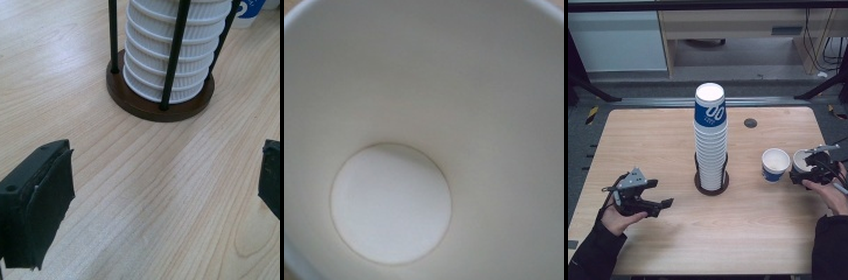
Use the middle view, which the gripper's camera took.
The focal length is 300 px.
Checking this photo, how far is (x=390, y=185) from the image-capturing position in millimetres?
144

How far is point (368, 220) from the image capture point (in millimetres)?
134

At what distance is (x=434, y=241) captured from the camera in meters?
0.133

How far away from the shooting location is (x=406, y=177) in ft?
0.480

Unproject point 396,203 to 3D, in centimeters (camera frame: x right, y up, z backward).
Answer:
(-1.3, -3.0, -14.1)

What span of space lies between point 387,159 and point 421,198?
2.4 cm

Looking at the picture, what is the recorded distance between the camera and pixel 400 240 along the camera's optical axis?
134mm

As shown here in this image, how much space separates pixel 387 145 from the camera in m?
0.148

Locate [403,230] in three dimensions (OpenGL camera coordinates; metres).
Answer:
(-0.010, -0.041, -0.137)

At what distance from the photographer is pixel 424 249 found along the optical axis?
0.421 ft

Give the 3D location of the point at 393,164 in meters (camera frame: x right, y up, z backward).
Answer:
(-0.015, -0.012, -0.145)

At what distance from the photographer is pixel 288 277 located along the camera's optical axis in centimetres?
11.9

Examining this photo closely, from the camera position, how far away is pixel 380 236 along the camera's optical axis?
0.133 metres
